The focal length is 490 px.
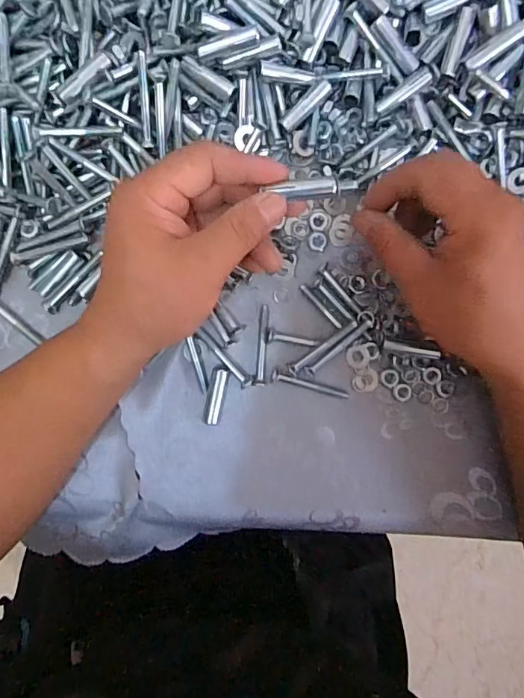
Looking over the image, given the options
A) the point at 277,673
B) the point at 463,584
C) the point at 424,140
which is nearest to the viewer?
the point at 424,140

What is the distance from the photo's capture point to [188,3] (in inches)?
12.38

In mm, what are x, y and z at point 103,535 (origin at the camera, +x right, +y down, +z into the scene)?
(-113, 133, 352)

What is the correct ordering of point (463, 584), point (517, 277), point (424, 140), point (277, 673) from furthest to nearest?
point (463, 584) > point (277, 673) > point (424, 140) > point (517, 277)

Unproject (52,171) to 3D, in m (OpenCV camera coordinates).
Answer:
(-0.135, -0.115, 0.318)

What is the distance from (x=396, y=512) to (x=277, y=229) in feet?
0.718

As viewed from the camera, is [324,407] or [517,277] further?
[324,407]

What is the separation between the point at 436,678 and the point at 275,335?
115.6 centimetres

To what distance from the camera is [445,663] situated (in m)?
1.133

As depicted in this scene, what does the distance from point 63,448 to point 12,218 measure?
159 mm

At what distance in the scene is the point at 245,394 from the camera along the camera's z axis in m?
0.345

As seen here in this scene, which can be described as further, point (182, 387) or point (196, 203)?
point (182, 387)

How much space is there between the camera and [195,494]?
34.7 cm

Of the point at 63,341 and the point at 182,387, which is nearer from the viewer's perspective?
the point at 63,341

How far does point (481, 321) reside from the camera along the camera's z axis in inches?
10.56

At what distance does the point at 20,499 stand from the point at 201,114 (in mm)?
272

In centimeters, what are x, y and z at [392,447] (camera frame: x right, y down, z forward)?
(9.3, 7.0, 35.3)

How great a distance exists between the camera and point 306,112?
325mm

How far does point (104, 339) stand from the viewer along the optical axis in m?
0.262

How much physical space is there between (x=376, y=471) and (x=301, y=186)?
20.4 centimetres

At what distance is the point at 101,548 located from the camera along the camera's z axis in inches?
14.17

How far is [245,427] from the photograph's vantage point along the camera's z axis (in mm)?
348

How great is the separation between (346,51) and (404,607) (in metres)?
1.190
